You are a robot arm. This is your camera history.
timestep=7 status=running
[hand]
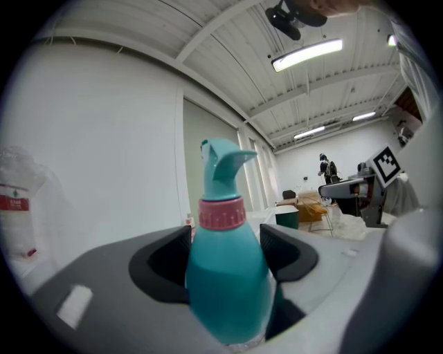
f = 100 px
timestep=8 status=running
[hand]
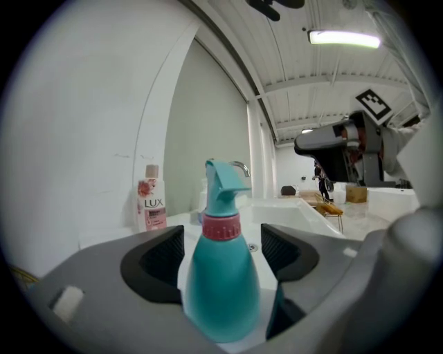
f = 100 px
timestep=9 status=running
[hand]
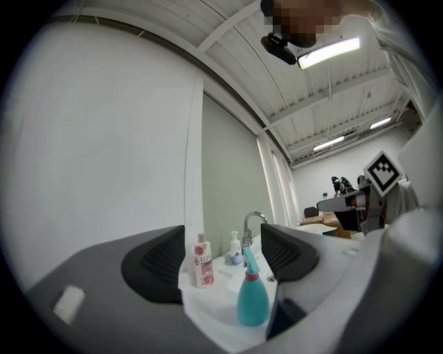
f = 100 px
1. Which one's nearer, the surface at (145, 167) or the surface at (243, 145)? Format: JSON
{"result": "surface at (145, 167)"}
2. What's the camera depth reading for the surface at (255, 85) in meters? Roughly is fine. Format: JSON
{"result_m": 1.4}
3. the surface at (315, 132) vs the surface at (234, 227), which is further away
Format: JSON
{"result": "surface at (315, 132)"}
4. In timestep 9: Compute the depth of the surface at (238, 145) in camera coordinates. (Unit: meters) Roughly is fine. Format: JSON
{"result_m": 1.4}
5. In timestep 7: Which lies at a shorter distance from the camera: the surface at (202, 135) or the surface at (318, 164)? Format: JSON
{"result": "surface at (202, 135)"}
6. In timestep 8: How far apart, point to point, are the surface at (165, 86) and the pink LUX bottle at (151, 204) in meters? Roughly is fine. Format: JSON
{"result_m": 0.4}
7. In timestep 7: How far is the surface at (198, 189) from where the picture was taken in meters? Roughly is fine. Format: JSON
{"result_m": 1.1}
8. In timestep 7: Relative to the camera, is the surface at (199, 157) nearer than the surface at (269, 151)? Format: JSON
{"result": true}
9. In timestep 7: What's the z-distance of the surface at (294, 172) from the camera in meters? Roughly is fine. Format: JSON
{"result_m": 4.0}
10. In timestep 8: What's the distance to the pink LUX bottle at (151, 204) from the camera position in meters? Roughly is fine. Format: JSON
{"result_m": 0.2}
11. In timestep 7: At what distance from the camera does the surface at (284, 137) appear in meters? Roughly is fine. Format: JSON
{"result_m": 3.6}
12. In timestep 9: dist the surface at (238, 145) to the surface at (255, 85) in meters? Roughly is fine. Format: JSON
{"result_m": 1.1}
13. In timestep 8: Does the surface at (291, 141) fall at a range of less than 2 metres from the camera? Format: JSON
{"result": false}
